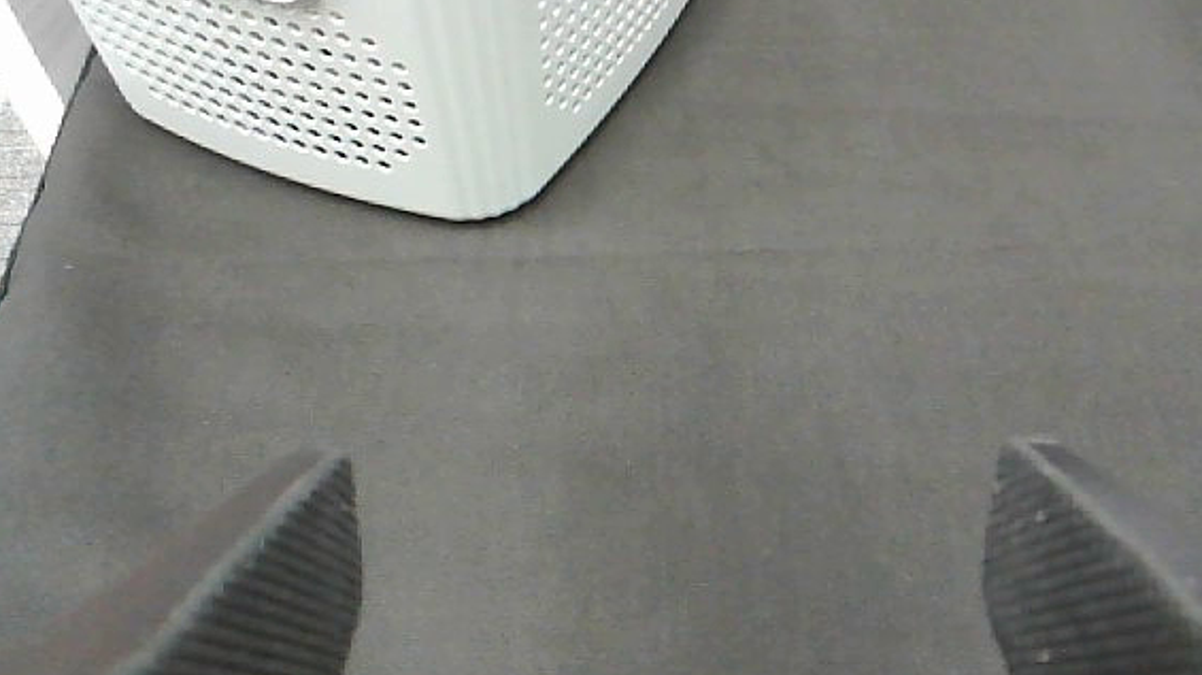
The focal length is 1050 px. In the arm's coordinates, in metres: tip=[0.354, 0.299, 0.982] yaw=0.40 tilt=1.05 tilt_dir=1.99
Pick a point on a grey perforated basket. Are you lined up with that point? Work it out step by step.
Grey perforated basket: at (441, 33)
Going straight down, the gripper lands: below the picture
Offset right in the picture ≈ -0.087 m
Offset up in the picture ≈ 0.257 m
Picture right, in the arm's axes = (cos(yaw), sin(yaw)) = (cos(0.40), sin(0.40)) = (0.921, 0.389)
Picture up, in the arm's axes = (-sin(yaw), cos(yaw)) = (-0.389, 0.921)
Move = offset right × picture right + offset up × picture up = -0.087 × (0.921, 0.389) + 0.257 × (-0.389, 0.921) = (-0.180, 0.203) m
Target = tip + move = (0.354, 0.299) + (-0.180, 0.203) = (0.174, 0.502) m
Distance to move = √((-0.180)² + 0.203²) = 0.271 m
Lined up (within 0.02 m)? 0.271 ≥ 0.02, so no
